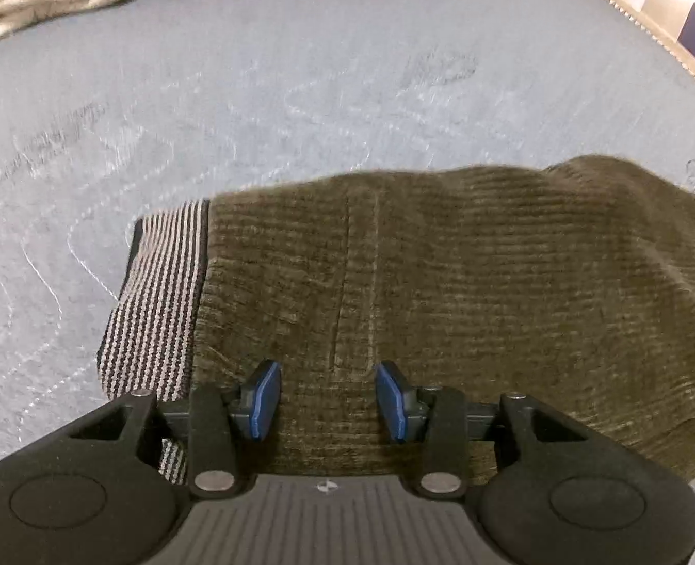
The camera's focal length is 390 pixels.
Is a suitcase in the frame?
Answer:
No
Is there a grey mattress in view?
Answer:
Yes
In terms of depth, which comes first from the camera: the surface at (x=585, y=144) or the surface at (x=540, y=562)?
Answer:
surface at (x=540, y=562)
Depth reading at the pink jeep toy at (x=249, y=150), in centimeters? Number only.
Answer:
Not in view
